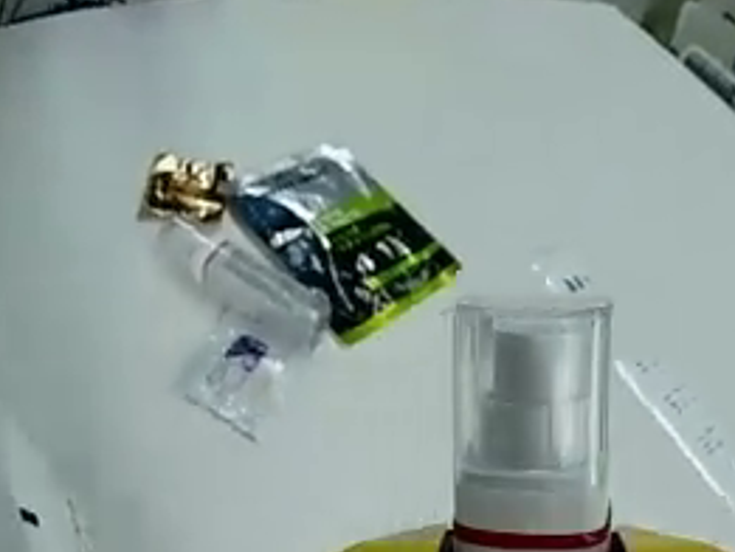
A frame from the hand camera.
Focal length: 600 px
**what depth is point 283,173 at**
about 46.6cm

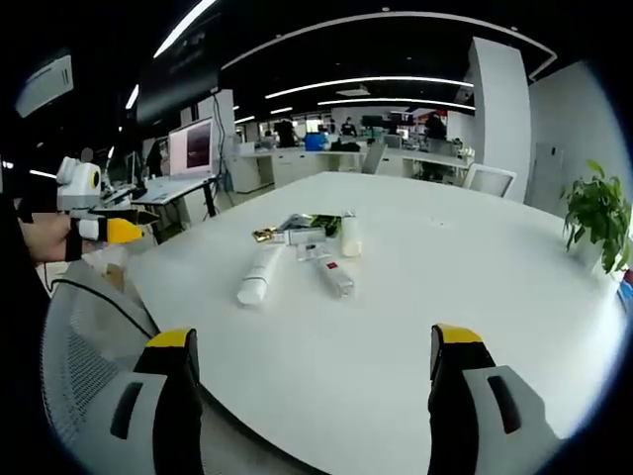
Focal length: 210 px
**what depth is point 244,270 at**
about 39.4cm

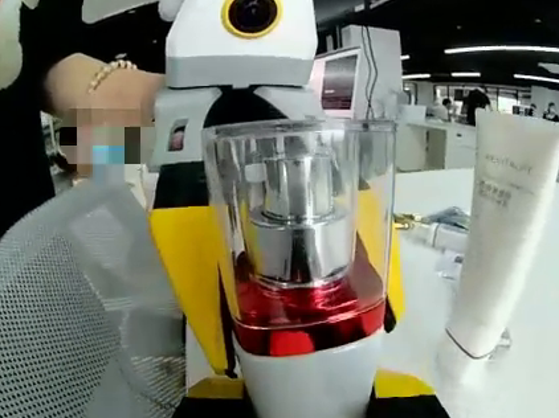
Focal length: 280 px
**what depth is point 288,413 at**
about 6.4cm

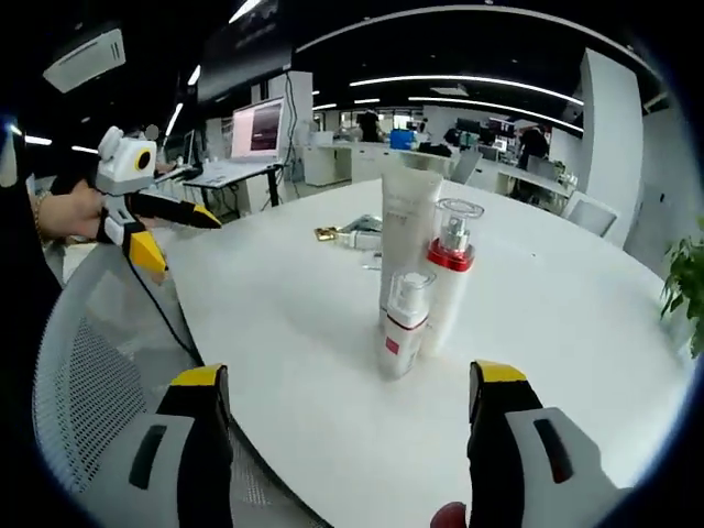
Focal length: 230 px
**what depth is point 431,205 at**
about 17.7cm

